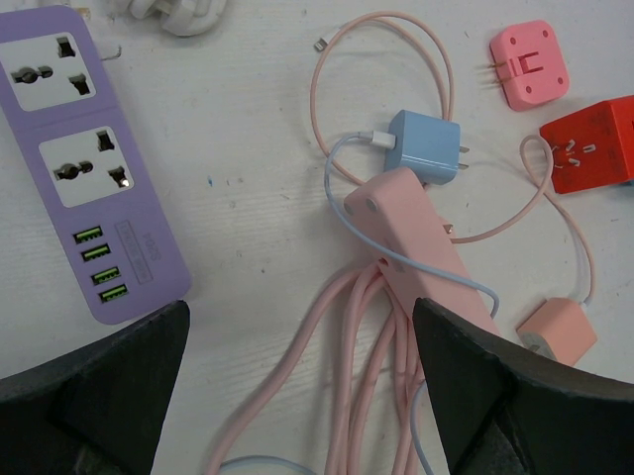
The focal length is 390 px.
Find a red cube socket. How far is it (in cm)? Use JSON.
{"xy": [590, 141], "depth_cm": 28.2}
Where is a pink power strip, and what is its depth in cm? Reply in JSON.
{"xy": [390, 208], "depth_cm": 19.3}
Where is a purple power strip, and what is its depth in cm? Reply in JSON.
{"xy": [129, 218], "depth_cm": 19.2}
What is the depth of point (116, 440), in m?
0.093
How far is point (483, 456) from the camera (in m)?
0.088
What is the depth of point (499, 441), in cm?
8.0
